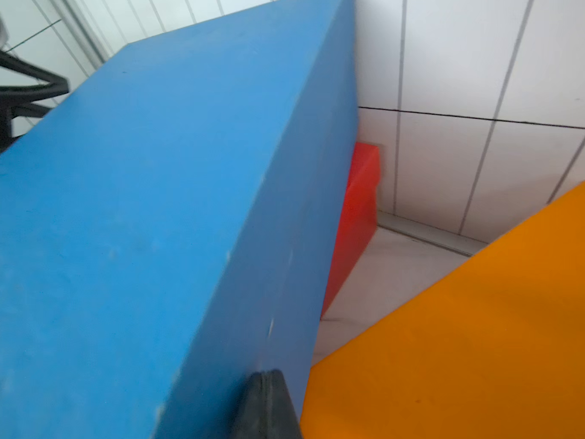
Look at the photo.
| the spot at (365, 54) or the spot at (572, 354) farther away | the spot at (365, 54) |
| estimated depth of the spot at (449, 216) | 35 centimeters |
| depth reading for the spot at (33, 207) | 13 centimeters |
